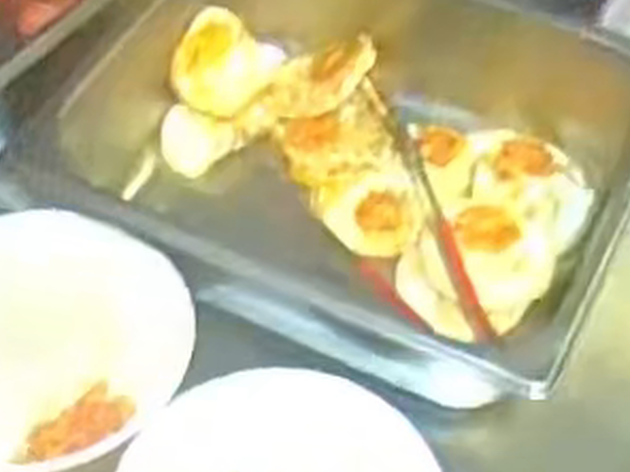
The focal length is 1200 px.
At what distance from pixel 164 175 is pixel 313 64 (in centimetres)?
13.6

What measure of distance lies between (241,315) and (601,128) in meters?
0.26

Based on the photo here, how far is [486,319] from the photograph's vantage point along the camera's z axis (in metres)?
0.70

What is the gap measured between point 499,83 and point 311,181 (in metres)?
0.14

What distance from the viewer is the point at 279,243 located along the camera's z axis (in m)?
0.75

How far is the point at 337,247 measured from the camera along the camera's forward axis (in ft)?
2.46

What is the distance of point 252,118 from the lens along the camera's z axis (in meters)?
0.79

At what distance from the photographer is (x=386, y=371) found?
26.61 inches

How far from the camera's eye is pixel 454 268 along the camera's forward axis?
0.71 meters

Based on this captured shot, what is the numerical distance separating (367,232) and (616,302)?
0.17 m

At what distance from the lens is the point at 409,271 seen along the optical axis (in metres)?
0.73

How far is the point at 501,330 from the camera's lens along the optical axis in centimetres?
71.0

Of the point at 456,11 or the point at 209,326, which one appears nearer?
the point at 209,326

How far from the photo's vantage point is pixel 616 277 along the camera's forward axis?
77.8 cm

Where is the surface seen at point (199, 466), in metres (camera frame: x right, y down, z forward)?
(-0.057, 0.113, 0.586)

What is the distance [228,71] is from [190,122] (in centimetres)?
4.6

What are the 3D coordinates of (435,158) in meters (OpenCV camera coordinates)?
(0.078, -0.050, 0.775)

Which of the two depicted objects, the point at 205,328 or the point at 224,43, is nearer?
the point at 205,328

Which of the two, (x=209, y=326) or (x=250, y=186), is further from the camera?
(x=250, y=186)

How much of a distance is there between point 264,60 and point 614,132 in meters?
0.24

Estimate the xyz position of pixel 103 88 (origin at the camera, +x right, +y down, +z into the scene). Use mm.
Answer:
(-136, -95, 774)
